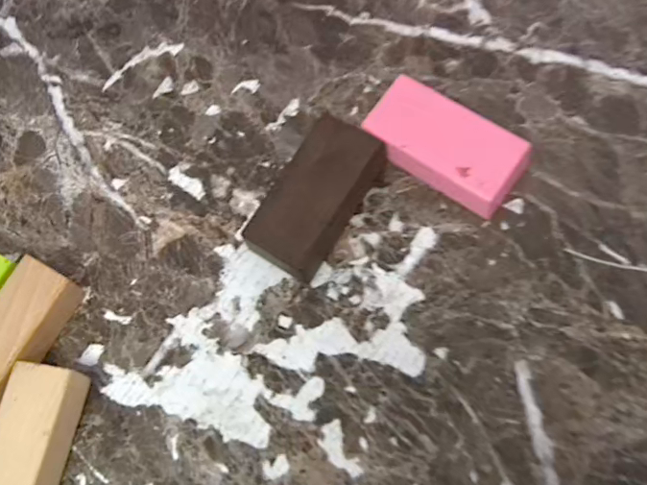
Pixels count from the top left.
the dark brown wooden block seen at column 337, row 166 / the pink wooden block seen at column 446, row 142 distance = 43 mm
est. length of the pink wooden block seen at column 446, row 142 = 62 mm
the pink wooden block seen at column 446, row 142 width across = 33 mm
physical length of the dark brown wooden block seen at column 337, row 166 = 61 mm
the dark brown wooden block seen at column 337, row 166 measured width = 32 mm
